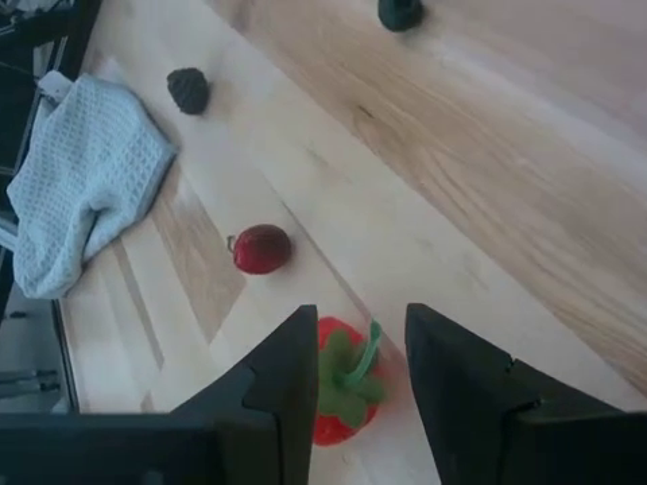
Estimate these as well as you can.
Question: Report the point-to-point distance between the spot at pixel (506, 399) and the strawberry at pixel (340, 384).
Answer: approximately 2.9 inches

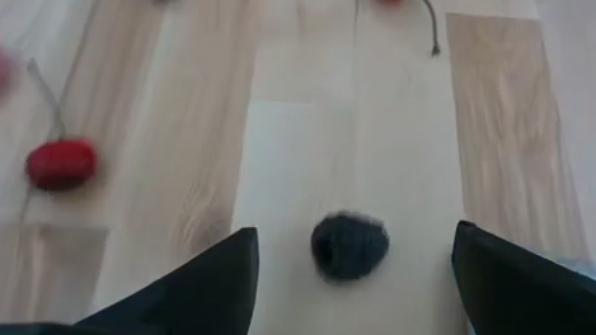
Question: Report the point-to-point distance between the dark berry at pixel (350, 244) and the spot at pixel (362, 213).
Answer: approximately 0.9 inches

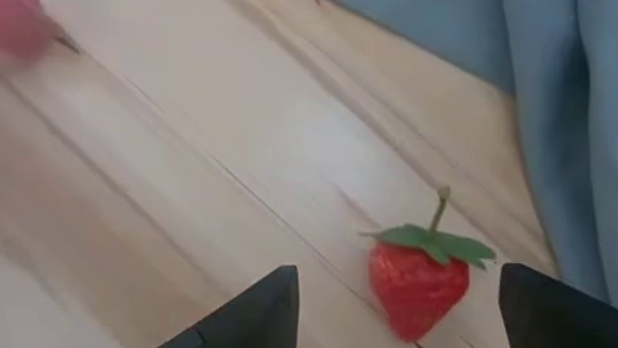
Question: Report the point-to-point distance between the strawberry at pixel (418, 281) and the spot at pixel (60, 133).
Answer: approximately 5.2 inches

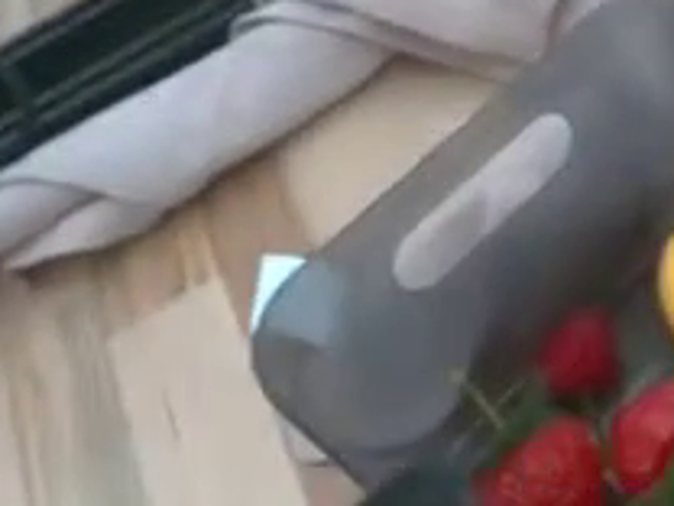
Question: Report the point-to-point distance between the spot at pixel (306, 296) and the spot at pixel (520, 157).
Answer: approximately 2.5 inches

